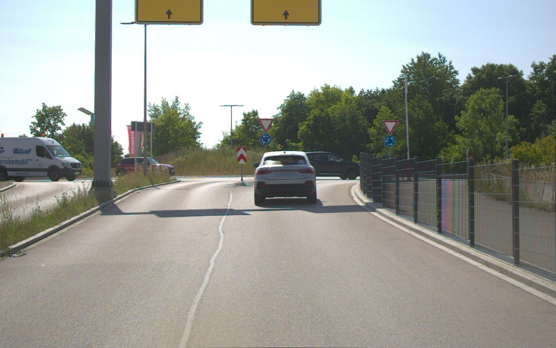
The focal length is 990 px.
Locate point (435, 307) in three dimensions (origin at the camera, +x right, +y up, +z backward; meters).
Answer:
(1.60, -1.37, -9.99)

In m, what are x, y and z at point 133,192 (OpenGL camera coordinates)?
(-5.22, -0.80, -36.26)

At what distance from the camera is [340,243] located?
1708cm

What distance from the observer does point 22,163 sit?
58.9m

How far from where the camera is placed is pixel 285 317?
9.45 metres

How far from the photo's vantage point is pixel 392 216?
23422 mm

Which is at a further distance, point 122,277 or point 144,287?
point 122,277

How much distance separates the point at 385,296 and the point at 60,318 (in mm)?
3487

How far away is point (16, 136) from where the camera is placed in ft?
195

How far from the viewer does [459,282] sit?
11.8m

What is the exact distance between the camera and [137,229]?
21.0 metres

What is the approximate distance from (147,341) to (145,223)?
14835 millimetres

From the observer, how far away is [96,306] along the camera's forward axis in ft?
33.7

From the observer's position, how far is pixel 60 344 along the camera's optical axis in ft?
27.0

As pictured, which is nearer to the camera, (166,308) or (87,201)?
(166,308)

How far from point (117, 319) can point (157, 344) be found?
4.09ft

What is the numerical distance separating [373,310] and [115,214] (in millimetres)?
17028

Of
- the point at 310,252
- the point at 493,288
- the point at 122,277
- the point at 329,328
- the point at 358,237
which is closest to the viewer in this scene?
the point at 329,328

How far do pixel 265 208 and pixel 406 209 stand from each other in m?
5.71

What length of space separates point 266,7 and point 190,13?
8.56 feet

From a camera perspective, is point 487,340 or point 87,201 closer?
point 487,340

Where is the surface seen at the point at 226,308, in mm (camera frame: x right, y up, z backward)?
(-503, -1397, -10113)

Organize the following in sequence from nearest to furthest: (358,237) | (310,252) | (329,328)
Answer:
(329,328) < (310,252) < (358,237)
